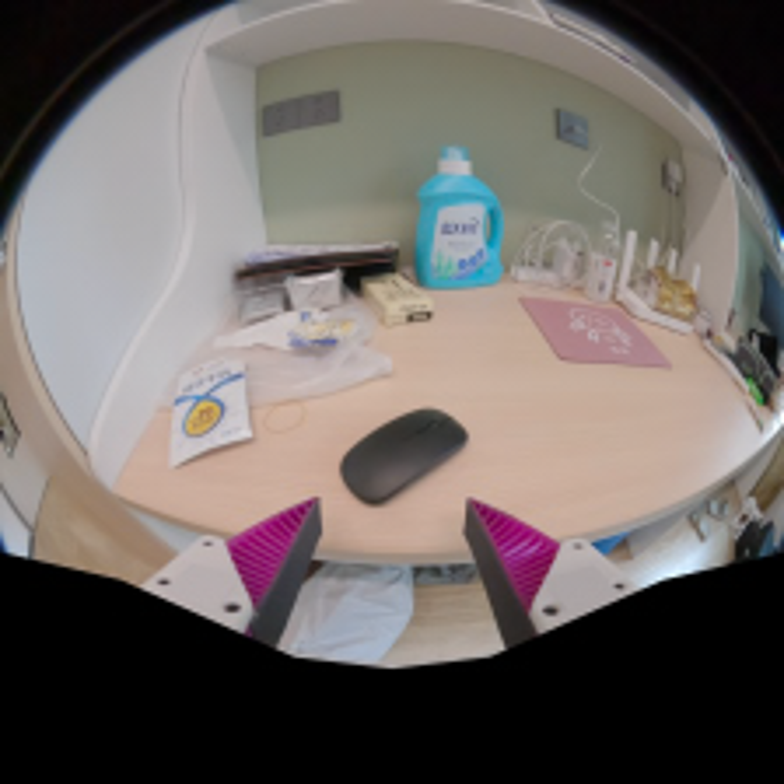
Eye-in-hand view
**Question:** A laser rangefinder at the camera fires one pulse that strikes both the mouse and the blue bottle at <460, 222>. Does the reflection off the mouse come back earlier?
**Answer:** yes

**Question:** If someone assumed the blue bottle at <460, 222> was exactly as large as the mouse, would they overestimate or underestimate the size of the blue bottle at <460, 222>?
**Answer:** underestimate

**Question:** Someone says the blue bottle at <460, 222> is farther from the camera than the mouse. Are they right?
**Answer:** yes

